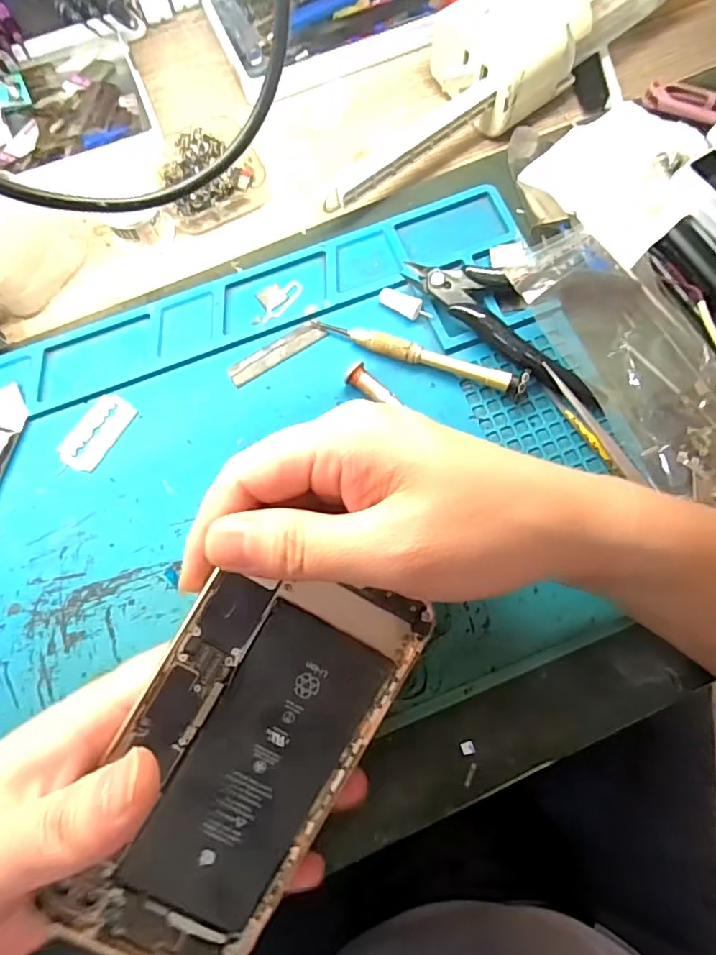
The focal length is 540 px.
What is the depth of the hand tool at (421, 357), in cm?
28.2
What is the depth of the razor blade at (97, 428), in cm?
27.9
